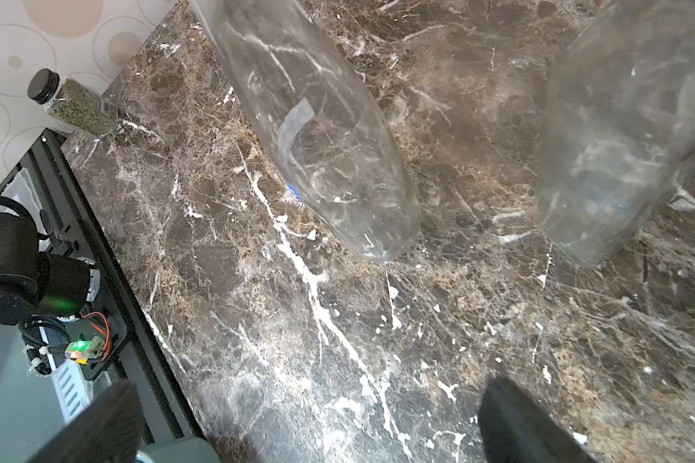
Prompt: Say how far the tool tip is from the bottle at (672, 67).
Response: approx. 136 millimeters

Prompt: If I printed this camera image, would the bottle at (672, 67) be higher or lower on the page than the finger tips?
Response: higher

